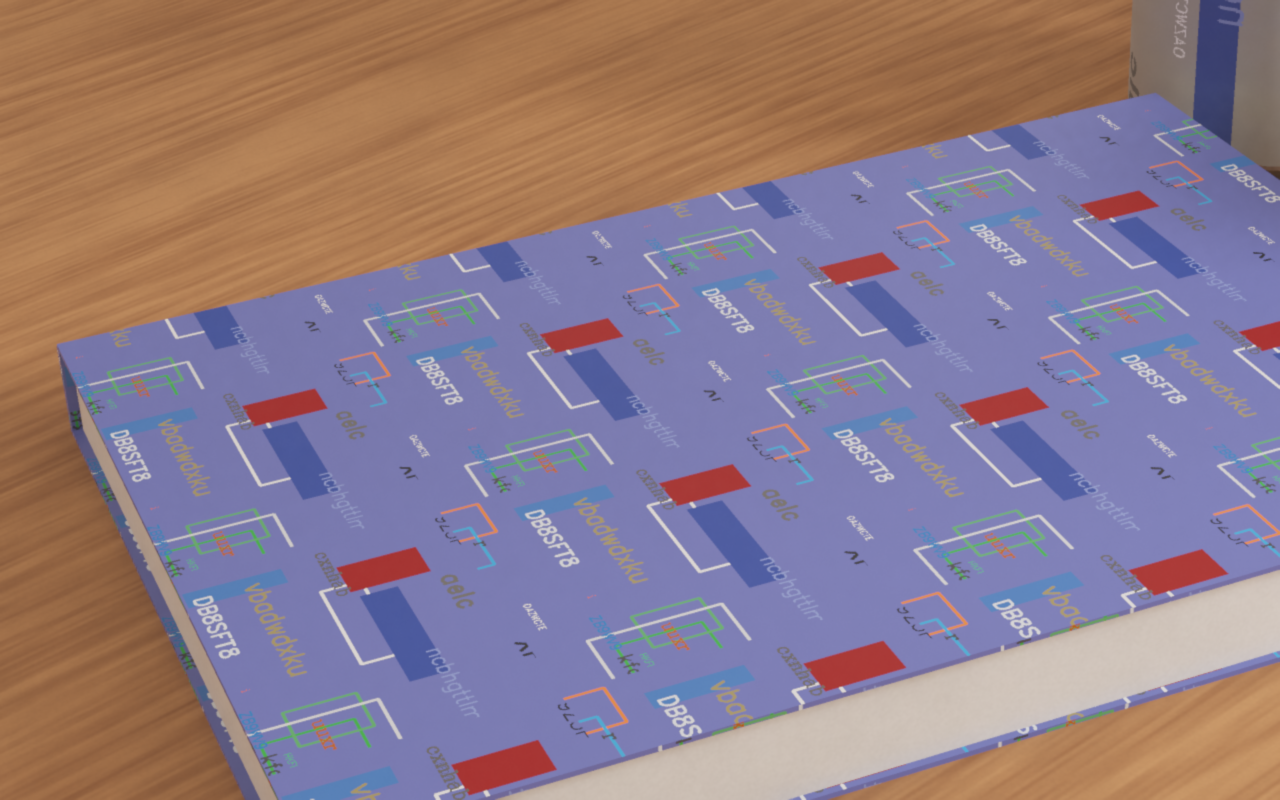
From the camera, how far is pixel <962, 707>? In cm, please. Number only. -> 44.0
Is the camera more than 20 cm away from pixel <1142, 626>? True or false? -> True
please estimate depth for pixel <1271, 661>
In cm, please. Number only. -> 46.0
